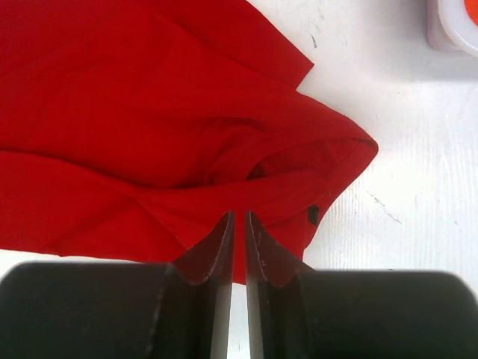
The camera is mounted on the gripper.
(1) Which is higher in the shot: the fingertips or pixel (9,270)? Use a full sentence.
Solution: In the shot, the fingertips appear higher than pixel (9,270).
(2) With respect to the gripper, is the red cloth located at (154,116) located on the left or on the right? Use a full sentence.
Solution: Measured against the claw, the red cloth located at (154,116) lies left.
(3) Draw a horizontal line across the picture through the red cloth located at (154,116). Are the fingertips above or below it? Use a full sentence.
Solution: The fingertips appear below the red cloth located at (154,116) in the picture.
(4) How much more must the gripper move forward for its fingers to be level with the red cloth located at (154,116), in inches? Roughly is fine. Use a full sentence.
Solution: The forward offset of the red cloth located at (154,116) from the gripper's fingertips along the gripper's pointing direction is 7 in.
